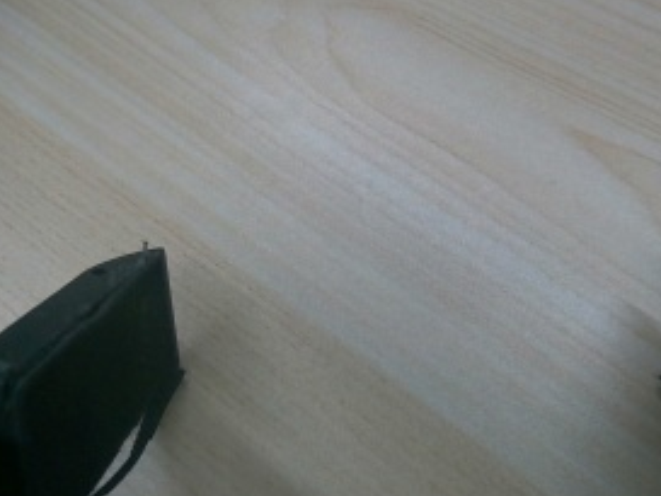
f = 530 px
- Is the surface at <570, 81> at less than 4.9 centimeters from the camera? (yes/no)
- no
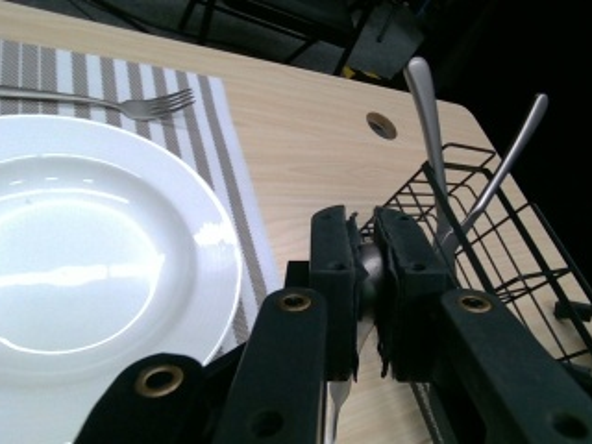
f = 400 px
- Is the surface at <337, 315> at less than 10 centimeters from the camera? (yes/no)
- yes
